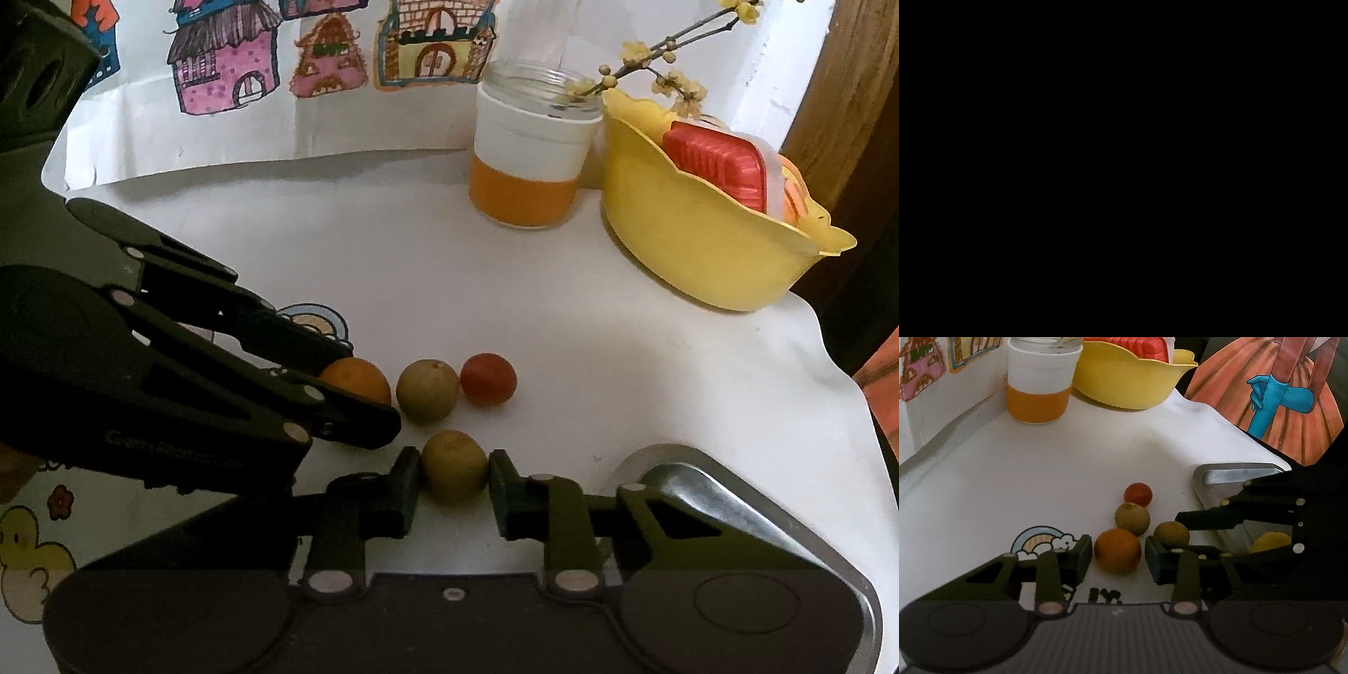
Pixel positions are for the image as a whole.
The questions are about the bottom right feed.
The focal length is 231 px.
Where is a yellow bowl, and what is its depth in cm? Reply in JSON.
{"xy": [1131, 382], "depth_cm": 26.0}
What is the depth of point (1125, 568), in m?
0.15
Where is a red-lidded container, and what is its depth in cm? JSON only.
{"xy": [1128, 343], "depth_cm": 26.2}
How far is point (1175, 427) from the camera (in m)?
0.34
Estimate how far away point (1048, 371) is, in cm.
19.9
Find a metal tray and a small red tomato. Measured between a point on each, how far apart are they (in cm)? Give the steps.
Metal tray: at (1213, 477), depth ≈ 25.8 cm
Small red tomato: at (1137, 494), depth ≈ 19.3 cm
Gap in the image plane ≈ 9.8 cm
Depth gap = 25.8 − 19.3 = 6.5 cm
Distance = √(gap in the image plane² + depth gap²) = √(9.8² + 6.5²) = 11.8 cm
